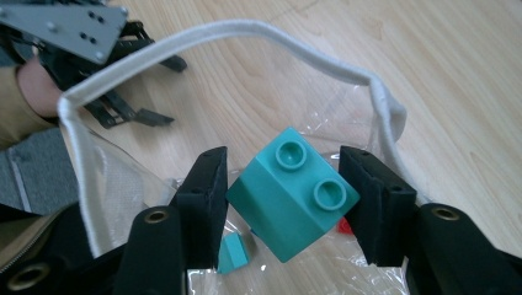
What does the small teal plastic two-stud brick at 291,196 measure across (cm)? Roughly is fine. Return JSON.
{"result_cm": 3}
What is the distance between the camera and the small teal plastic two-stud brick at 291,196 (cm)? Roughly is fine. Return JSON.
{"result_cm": 8}
